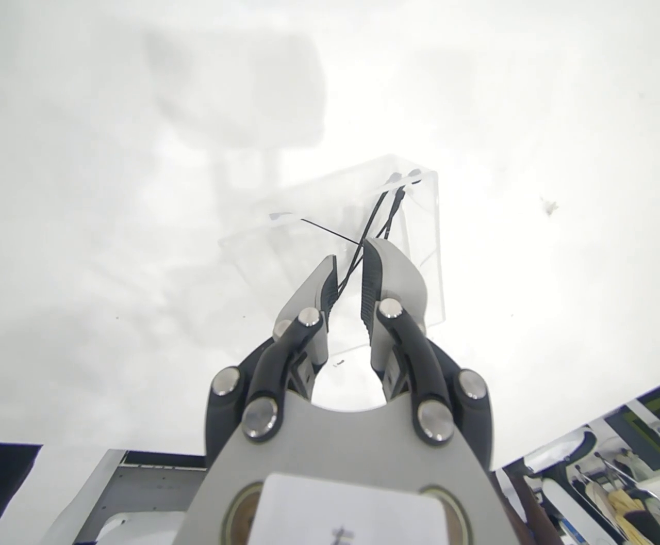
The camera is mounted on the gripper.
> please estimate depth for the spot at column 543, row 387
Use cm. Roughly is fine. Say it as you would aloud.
thirty centimetres
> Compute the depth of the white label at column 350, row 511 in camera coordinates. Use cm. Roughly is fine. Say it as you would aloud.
four centimetres
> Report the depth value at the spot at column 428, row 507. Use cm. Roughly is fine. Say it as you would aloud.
four centimetres
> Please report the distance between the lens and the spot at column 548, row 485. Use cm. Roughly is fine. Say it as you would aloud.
one hundred eighty-seven centimetres
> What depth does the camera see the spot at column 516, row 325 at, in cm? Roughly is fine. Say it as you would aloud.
twenty-two centimetres
